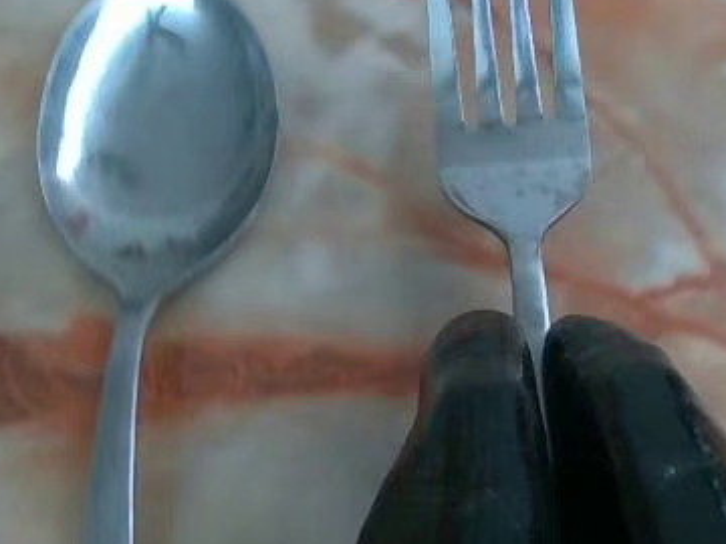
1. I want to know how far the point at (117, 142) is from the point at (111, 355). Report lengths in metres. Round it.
~0.05 m
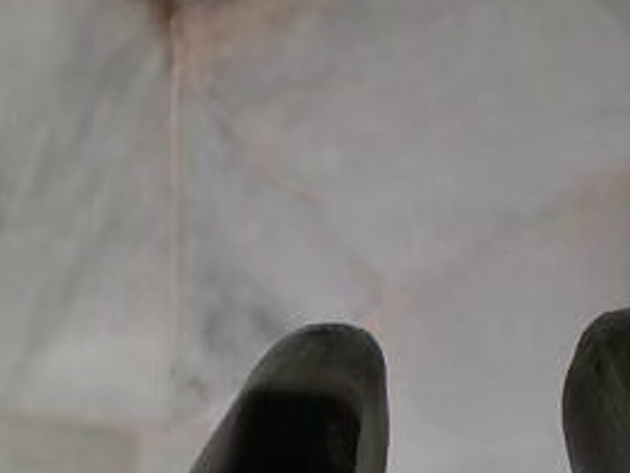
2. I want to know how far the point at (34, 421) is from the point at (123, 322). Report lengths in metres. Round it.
~0.11 m
